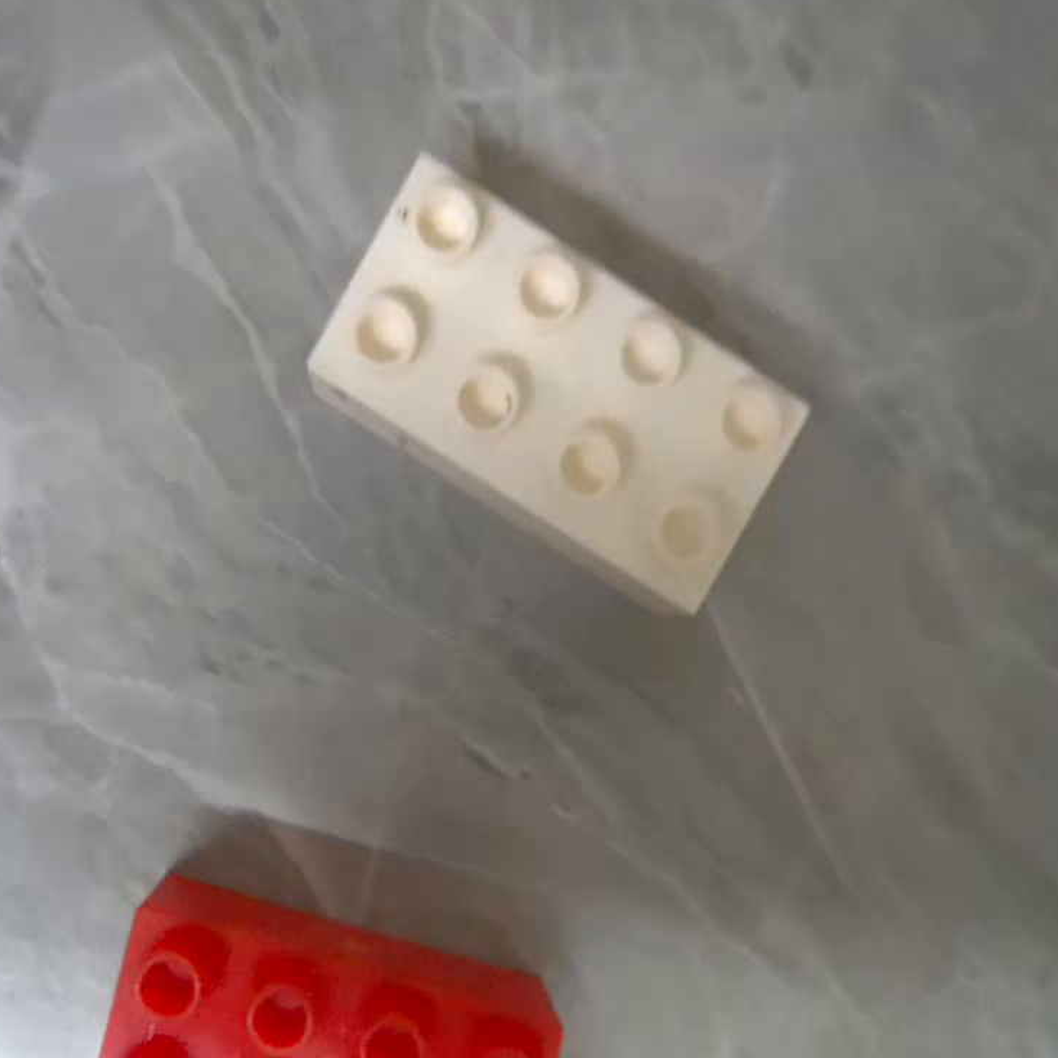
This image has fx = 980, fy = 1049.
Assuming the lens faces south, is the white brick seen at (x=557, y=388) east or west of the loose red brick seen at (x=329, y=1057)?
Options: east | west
west

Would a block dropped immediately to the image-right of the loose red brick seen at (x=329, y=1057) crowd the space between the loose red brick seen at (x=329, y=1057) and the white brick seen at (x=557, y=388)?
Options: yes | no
yes

